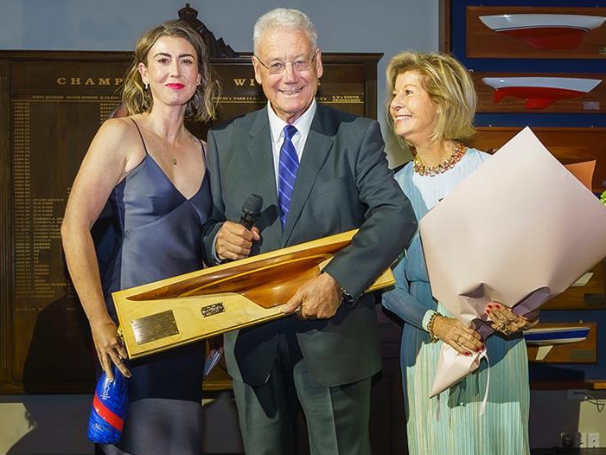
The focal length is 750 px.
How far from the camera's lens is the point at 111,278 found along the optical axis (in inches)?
83.6

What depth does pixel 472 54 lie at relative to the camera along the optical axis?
166 inches

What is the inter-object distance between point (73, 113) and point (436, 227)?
2974 millimetres

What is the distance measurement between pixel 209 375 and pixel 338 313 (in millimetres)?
2507

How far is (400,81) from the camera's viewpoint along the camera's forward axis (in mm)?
2261

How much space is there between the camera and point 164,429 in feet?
7.03

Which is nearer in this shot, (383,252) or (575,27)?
(383,252)

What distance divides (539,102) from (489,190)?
106 inches

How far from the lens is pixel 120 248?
211cm

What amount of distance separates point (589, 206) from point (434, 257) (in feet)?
1.35

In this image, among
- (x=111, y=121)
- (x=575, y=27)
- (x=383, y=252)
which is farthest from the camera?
(x=575, y=27)

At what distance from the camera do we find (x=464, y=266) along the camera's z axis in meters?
1.88

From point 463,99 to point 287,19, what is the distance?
2.03 ft

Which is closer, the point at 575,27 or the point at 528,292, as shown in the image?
the point at 528,292

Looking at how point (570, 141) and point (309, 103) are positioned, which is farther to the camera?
point (570, 141)

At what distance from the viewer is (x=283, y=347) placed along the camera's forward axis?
1.87m

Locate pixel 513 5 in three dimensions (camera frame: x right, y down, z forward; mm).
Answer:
(1195, -1262, 4230)

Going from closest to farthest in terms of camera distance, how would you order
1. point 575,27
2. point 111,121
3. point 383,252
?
1. point 383,252
2. point 111,121
3. point 575,27

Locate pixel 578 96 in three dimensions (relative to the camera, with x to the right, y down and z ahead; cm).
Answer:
(157, -75, 423)

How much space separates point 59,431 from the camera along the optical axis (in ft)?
14.4

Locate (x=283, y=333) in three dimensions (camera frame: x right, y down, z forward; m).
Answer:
(-0.05, 0.27, 1.88)

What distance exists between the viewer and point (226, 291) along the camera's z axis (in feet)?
6.02

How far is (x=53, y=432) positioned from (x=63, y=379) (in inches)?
14.4
